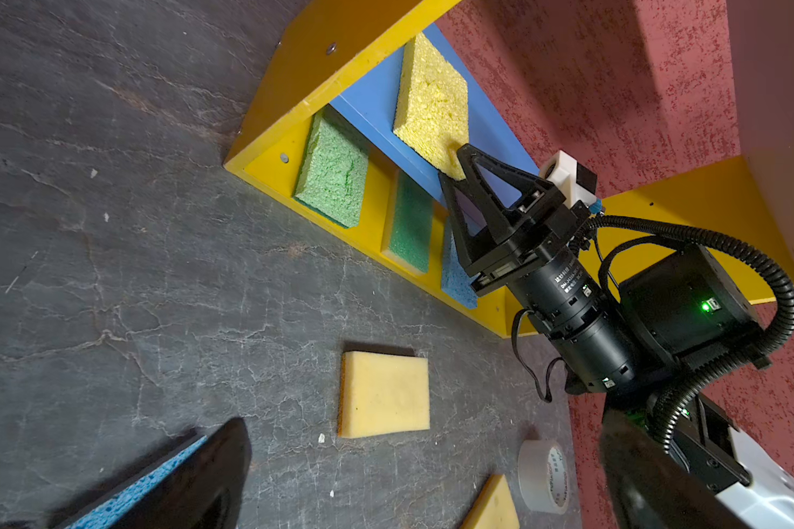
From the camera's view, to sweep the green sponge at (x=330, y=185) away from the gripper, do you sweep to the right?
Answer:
no
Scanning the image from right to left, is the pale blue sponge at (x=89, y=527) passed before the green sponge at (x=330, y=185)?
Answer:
no
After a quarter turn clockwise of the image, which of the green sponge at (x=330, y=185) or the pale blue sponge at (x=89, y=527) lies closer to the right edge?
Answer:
the green sponge
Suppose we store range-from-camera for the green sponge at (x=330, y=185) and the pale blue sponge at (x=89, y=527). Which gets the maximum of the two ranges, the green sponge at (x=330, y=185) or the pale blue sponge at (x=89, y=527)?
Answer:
the green sponge
